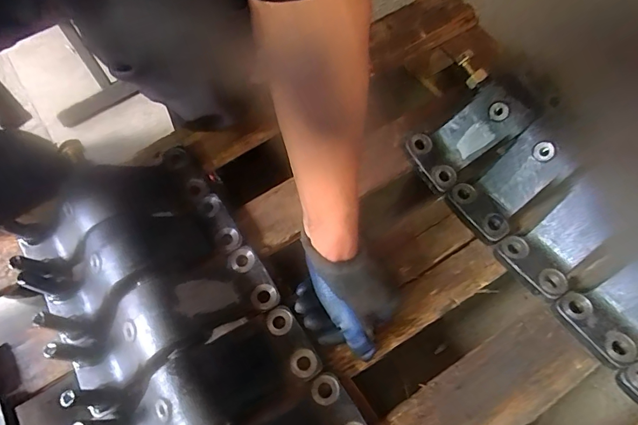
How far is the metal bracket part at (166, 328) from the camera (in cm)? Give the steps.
Opposite edges: (58, 400), (280, 298)
Real span ~ 25.0 cm
Span in the image = sqrt((280 - 58)**2 + (400 - 298)**2) = 244 px
Focal length ~ 410 px
Depth = focal length * real span / span in the image = 410 * 25.0 / 244 = 42.0 cm
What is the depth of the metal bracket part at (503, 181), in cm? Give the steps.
Opposite edges: (465, 220), (559, 145)
Real span ~ 13.8 cm
Span in the image = sqrt((559 - 465)**2 + (220 - 145)**2) = 120 px
Depth = focal length * real span / span in the image = 410 * 13.8 / 120 = 47.1 cm
